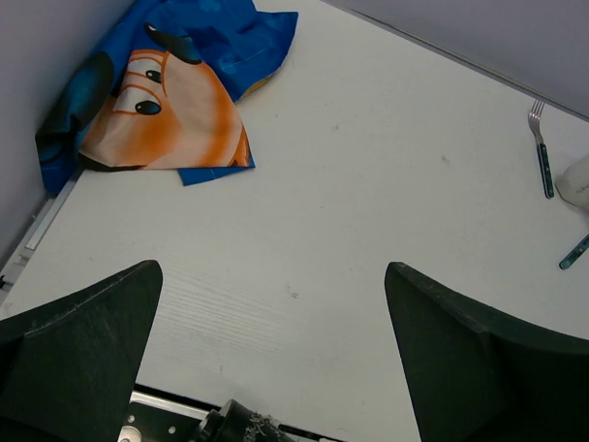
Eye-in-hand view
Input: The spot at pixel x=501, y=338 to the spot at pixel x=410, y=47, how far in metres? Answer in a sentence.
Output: It's about 0.771 metres.
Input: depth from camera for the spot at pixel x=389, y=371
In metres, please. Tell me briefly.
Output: 0.449 metres.
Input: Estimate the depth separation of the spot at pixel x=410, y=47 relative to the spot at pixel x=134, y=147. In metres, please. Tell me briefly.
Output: 0.272 metres farther.
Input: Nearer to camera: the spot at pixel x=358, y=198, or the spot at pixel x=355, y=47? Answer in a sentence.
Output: The spot at pixel x=358, y=198 is nearer.
